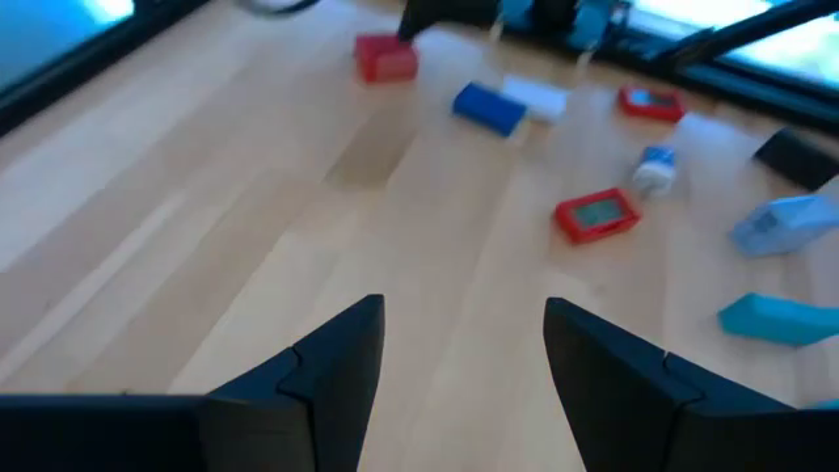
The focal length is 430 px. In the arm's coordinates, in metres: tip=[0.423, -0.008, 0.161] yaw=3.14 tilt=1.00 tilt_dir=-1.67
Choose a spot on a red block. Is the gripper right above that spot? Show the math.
Red block: pixel (386, 57)
Going straight down, the gripper lands at: (400, 447)
Gap right in the image ≈ -0.027 m
Gap up in the image ≈ 0.338 m
Image right, in the arm's axes = (cos(yaw), sin(yaw)) = (cos(3.14), sin(3.14)) = (-1.000, 0.002)
Image up, in the arm's axes = (-sin(yaw), cos(yaw)) = (-0.002, -1.000)
Move = gap right × image right + gap up × image up = -0.027 × (-1.000, 0.002) + 0.338 × (-0.002, -1.000) = (0.026, -0.338) m
New position = tip + move = (0.423, -0.008) + (0.026, -0.338) = (0.449, -0.346) m
Distance to move = √(0.026² + (-0.338)²) = 0.339 m
Lined up (within 0.02 m)? 0.339 ≥ 0.02, so no
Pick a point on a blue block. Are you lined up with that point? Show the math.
Blue block: pixel (481, 105)
Going straight down, the gripper lands at: (400, 447)
Gap right in the image ≈ 0.067 m
Gap up in the image ≈ 0.294 m
Image right, in the arm's axes = (cos(yaw), sin(yaw)) = (cos(3.14), sin(3.14)) = (-1.000, 0.002)
Image up, in the arm's axes = (-sin(yaw), cos(yaw)) = (-0.002, -1.000)
Move = gap right × image right + gap up × image up = 0.067 × (-1.000, 0.002) + 0.294 × (-0.002, -1.000) = (-0.068, -0.294) m
New position = tip + move = (0.423, -0.008) + (-0.068, -0.294) = (0.355, -0.302) m
Distance to move = √((-0.068)² + (-0.294)²) = 0.302 m
Lined up (within 0.02 m)? 0.302 ≥ 0.02, so no
